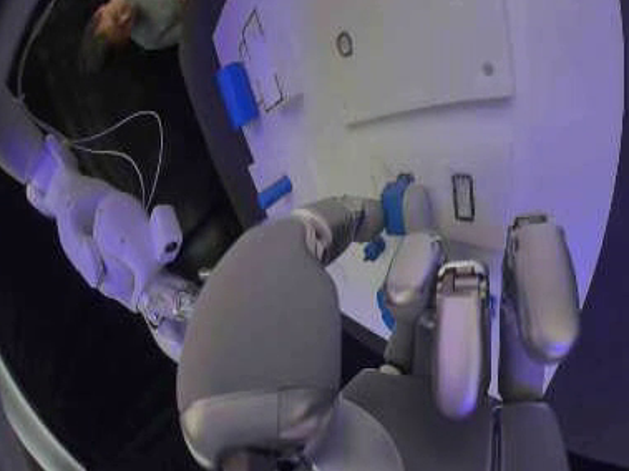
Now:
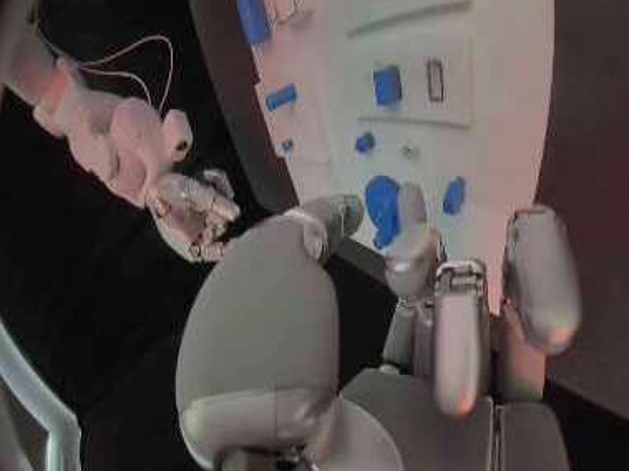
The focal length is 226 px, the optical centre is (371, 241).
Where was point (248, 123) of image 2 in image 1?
[246, 202]
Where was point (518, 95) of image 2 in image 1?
[569, 214]
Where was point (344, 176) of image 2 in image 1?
[353, 276]
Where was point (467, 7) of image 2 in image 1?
[508, 103]
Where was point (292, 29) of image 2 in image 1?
[281, 115]
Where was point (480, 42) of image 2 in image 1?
[524, 148]
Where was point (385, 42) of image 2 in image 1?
[396, 142]
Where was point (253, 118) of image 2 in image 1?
[251, 199]
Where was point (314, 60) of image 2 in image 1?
[309, 153]
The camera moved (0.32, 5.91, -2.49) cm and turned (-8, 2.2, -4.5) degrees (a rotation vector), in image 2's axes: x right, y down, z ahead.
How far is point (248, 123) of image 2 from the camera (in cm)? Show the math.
In image 1: (246, 202)
Lens distortion: too large to triangulate
Estimated depth ~ 39.4 cm
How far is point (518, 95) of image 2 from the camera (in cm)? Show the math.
In image 1: (569, 214)
Lens distortion: too large to triangulate
Estimated depth ~ 11.4 cm
